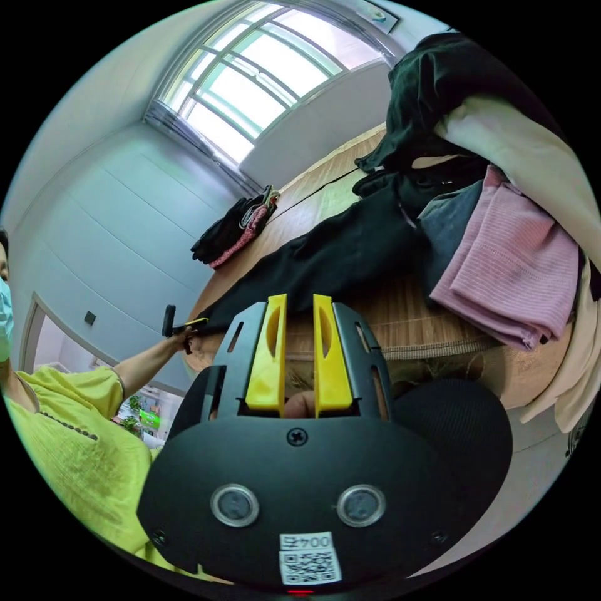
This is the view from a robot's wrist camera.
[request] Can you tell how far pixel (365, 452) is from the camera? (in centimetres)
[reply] Its depth is about 4 centimetres.
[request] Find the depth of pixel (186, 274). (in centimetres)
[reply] It's 161 centimetres away.
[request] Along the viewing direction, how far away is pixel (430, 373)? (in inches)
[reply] I'd estimate 6 inches.
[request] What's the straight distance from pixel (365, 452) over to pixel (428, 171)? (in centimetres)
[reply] It's about 49 centimetres.
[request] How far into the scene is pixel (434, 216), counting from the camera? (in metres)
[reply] I'd estimate 0.20 metres.
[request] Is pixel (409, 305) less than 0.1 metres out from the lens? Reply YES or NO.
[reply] NO
